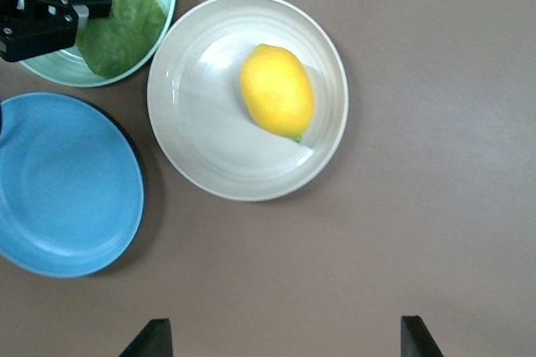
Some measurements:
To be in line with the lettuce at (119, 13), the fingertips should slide 178 mm to the left.
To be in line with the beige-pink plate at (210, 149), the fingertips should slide 94 mm to the left.
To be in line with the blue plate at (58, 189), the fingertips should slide 269 mm to the left.
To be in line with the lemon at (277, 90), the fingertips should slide 18 mm to the left.
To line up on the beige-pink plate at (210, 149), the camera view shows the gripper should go up.
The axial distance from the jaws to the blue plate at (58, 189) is 273 mm.
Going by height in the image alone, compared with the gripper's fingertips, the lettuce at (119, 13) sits higher.
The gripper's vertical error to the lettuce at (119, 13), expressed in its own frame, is 199 mm up.
